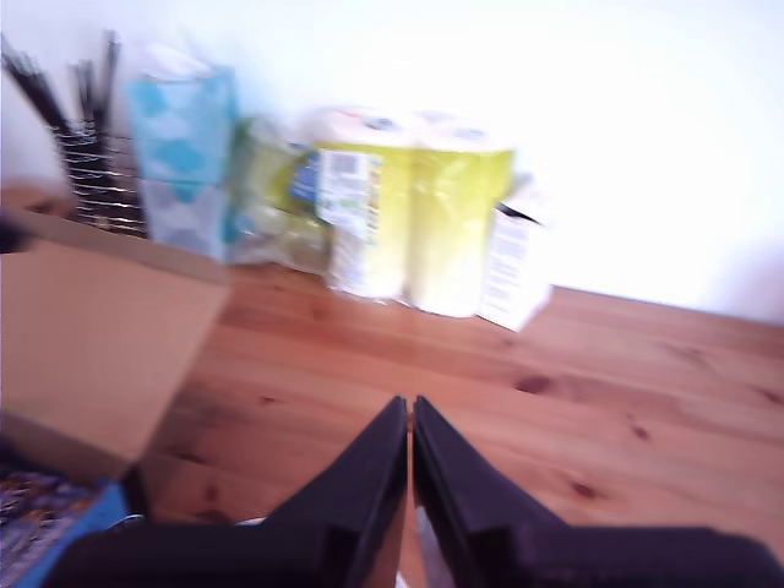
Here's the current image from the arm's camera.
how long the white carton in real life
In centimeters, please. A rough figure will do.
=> Judging from the image, the white carton is about 18 cm long.
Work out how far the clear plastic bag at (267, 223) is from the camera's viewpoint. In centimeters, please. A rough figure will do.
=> The image puts the clear plastic bag at (267, 223) at a depth of 75 cm.
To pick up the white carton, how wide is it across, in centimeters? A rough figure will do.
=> A gripper closing on the white carton needs an opening of about 7 cm.
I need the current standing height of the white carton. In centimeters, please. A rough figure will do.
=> As it sits, the white carton is 15 cm tall.
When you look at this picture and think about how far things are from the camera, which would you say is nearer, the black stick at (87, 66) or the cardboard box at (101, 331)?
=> Between the black stick at (87, 66) and the cardboard box at (101, 331), the one closer to the camera is the cardboard box.
